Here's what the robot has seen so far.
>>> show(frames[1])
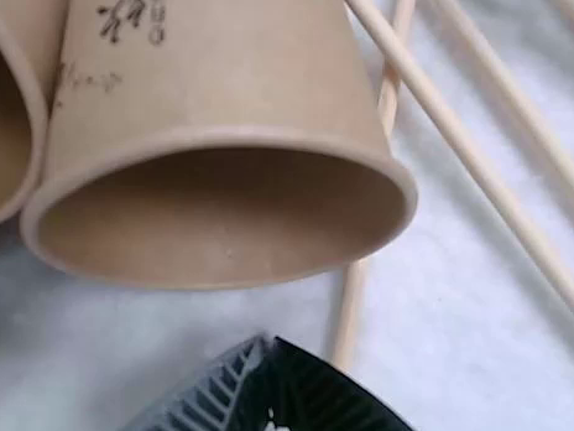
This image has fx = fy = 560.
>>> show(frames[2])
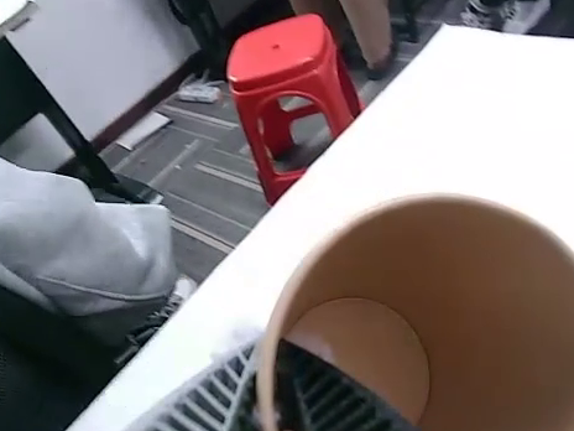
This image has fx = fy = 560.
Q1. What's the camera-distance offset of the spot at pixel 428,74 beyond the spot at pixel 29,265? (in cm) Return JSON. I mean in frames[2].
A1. {"estimate_cm": 11.5}

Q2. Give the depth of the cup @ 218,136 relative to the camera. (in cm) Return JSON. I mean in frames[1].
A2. {"estimate_cm": 7.6}

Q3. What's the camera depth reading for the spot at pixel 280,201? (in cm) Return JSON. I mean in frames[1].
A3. {"estimate_cm": 14.4}

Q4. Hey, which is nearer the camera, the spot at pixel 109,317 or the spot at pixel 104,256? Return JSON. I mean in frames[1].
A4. {"estimate": "spot at pixel 104,256"}

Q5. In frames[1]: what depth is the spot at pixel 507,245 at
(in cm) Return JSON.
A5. {"estimate_cm": 13.6}

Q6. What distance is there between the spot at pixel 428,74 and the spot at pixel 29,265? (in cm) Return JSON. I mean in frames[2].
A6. {"estimate_cm": 44.4}

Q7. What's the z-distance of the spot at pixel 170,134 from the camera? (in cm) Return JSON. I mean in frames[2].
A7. {"estimate_cm": 214.3}

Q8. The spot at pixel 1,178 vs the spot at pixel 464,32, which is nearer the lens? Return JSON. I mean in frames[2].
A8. {"estimate": "spot at pixel 1,178"}

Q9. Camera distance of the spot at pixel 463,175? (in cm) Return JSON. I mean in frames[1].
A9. {"estimate_cm": 14.3}

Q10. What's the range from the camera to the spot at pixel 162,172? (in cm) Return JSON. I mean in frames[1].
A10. {"estimate_cm": 14.5}

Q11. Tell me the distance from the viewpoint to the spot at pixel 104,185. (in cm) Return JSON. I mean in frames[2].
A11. {"estimate_cm": 189.1}

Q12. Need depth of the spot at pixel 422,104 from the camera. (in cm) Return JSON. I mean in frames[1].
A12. {"estimate_cm": 14.6}

